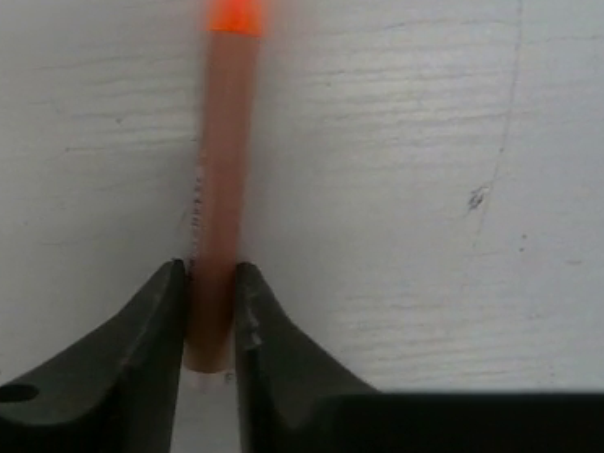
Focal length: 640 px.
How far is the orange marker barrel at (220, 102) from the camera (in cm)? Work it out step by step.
Actual size ~ 1.1 cm
Endpoints: (203, 101), (251, 105)
Size in the image = sqrt((251 - 203)**2 + (105 - 101)**2) = 48 px
Distance from the camera = focal length * actual size / size in the image = 640 * 1.1 / 48 = 14.7 cm
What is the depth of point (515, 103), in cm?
14.2
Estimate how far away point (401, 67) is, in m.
0.141
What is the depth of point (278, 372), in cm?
8.6
